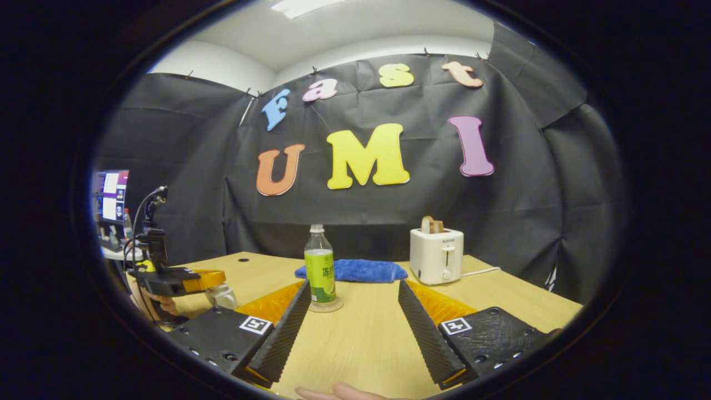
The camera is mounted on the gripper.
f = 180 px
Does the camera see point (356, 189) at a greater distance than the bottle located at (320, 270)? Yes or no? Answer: yes
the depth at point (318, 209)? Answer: roughly 31 in
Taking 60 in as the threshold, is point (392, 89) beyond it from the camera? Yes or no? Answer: no
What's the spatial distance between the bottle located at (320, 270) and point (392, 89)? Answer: roughly 40 in
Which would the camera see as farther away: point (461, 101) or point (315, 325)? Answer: point (461, 101)
